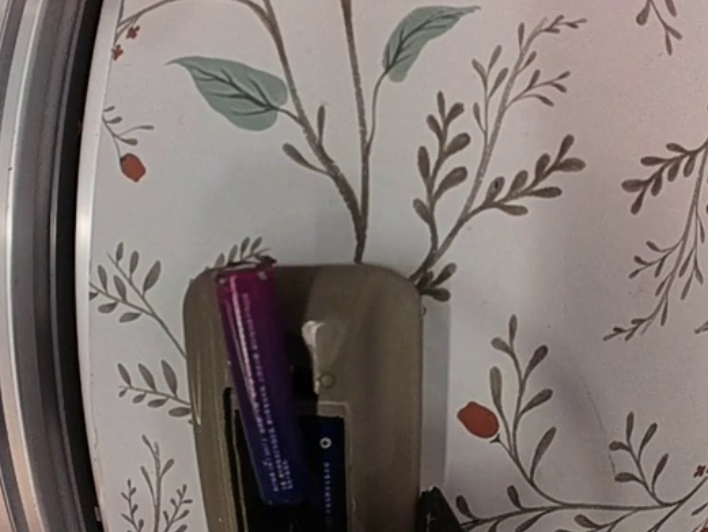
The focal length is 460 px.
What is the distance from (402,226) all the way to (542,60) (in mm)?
52

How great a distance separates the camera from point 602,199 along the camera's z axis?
9.6 cm

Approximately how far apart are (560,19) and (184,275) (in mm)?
111

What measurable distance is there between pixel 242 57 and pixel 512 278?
0.08 meters

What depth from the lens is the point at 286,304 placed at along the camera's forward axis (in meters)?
0.08

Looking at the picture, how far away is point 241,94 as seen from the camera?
103mm

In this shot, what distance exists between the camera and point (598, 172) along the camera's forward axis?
9.6 centimetres

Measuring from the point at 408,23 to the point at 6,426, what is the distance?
168 millimetres

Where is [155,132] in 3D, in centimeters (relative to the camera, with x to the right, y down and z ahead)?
(-4.9, -3.3, 10.5)

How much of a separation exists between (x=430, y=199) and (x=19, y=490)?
0.16 m

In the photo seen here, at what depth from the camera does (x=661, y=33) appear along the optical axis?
0.09 meters

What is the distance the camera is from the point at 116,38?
0.347 feet

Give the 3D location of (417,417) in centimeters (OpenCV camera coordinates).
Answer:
(1.3, 3.0, 8.7)

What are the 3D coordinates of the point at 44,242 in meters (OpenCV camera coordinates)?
(-0.097, -0.007, 0.123)

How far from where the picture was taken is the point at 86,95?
0.12 meters

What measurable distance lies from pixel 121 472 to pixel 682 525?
0.16 meters

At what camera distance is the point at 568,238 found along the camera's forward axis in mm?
97

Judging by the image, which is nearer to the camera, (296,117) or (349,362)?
(349,362)

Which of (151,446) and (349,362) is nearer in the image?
(349,362)

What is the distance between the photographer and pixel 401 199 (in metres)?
0.10
